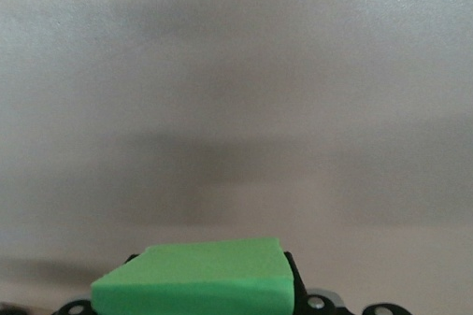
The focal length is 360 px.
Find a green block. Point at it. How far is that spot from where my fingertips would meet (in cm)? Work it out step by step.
Where the fingertips would meet: pixel (210, 266), depth ~ 16.4 cm
Green block: pixel (197, 299), depth ~ 10.2 cm
Forward = object depth - fingertip depth = 10.2 - 16.4 = -6.2 cm
Right of the fingertips ~ 0.1 cm
Down from the fingertips ~ -1.3 cm
Straight-line distance = sqrt(forward**2 + right**2 + down**2) = sqrt((-6.2)**2 + 0.1**2 + (-1.3)**2) = 6.3 cm
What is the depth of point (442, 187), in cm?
24.8
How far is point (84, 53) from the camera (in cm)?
26.4
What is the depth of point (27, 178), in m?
0.32
